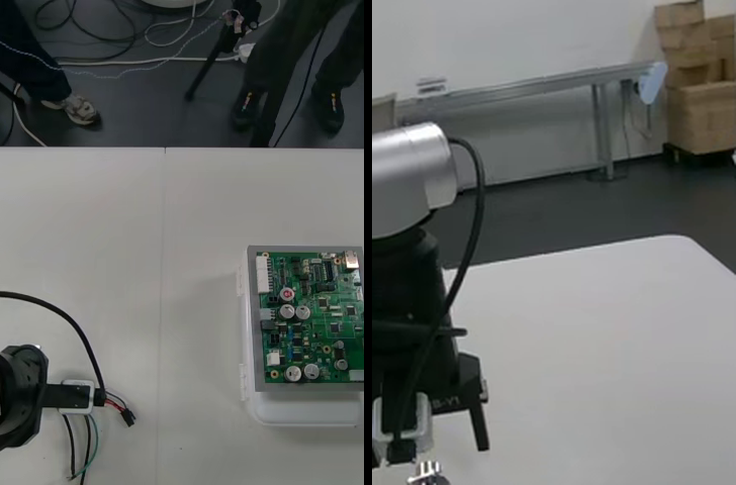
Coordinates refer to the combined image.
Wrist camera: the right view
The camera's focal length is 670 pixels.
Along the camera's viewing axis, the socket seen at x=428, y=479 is 0.58 m out.
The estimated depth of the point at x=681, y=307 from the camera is 0.97 m.
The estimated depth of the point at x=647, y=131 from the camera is 5.51 m.
